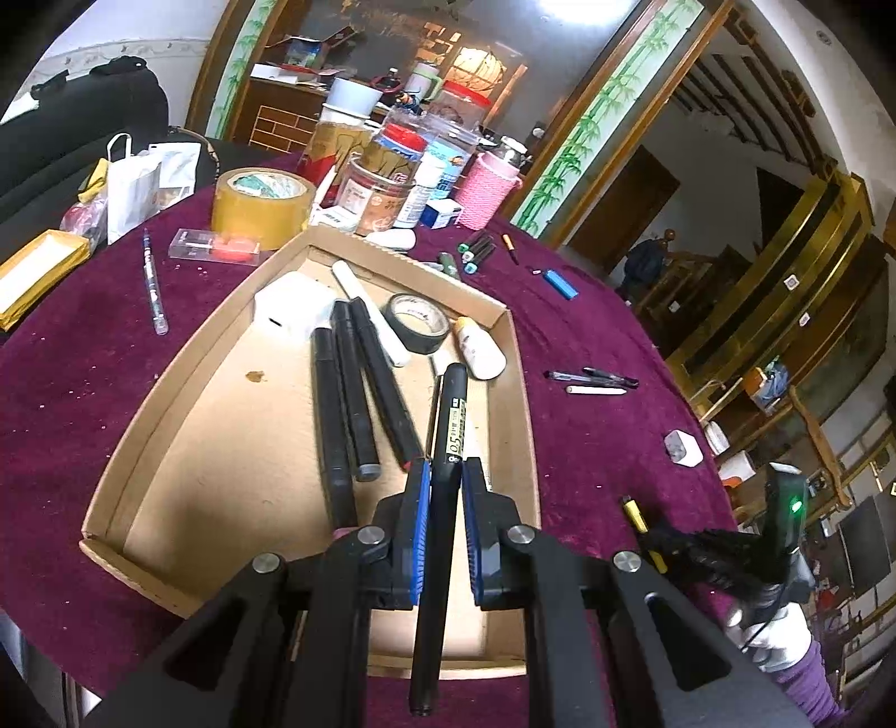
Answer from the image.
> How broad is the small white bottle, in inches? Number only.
1.3
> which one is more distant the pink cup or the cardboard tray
pink cup
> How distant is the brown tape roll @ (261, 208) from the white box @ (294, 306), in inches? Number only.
4.9
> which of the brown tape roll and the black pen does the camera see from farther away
brown tape roll
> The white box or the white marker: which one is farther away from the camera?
white marker
